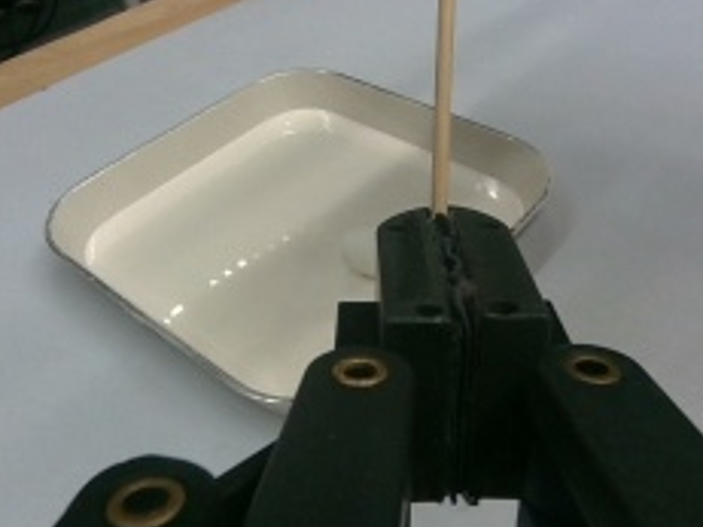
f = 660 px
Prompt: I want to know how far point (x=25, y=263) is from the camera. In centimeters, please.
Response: Point (x=25, y=263) sits about 25.9 centimeters away.

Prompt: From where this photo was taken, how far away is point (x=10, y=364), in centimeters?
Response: Looks like 22.4 centimeters.

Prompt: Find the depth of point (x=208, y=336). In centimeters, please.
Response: About 22.4 centimeters.

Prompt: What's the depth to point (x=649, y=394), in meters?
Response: That's 0.069 meters.

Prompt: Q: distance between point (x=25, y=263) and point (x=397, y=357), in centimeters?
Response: approx 22.6 centimeters

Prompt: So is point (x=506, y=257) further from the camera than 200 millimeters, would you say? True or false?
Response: False

